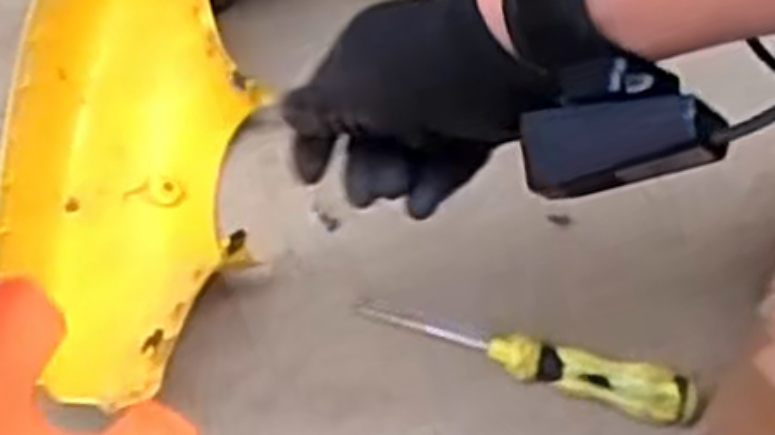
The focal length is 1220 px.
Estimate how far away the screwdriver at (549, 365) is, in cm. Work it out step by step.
Opposite edges: (360, 305), (698, 414)
True span across the view ≈ 21.5 cm
Span in pixels = √((698 - 360)² + (414 - 305)²) = 355 px
Distance from the camera = focal length × true span / span in pixels = 1220 × 21.5 / 355 = 73.9 cm
